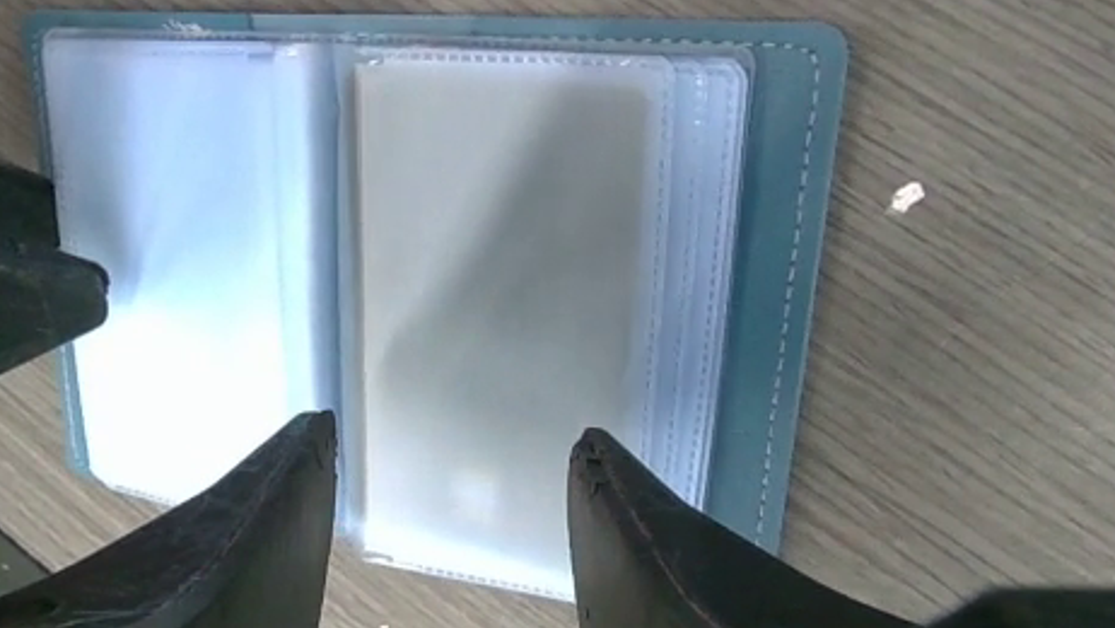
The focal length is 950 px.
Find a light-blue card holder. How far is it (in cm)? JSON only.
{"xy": [486, 237], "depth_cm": 15.8}
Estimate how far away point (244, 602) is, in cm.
9.2
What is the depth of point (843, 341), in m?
0.150
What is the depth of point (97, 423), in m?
0.210
